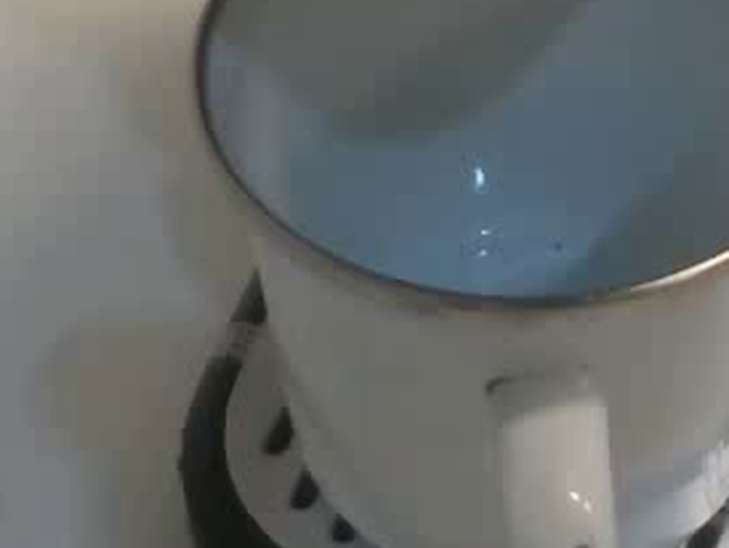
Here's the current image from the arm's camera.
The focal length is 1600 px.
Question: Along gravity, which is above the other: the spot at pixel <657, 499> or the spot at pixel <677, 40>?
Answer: The spot at pixel <677, 40>.

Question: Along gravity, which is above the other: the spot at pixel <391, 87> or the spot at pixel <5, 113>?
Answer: The spot at pixel <391, 87>.

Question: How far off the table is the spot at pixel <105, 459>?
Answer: 0 mm.

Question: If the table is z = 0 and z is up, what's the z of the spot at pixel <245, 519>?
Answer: 19 mm.

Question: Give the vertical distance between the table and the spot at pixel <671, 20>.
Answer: 93 mm.

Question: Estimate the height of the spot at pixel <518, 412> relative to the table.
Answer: 83 mm.

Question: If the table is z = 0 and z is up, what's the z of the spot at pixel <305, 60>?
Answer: 95 mm.

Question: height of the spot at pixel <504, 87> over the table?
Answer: 85 mm.

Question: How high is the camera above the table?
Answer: 244 mm.

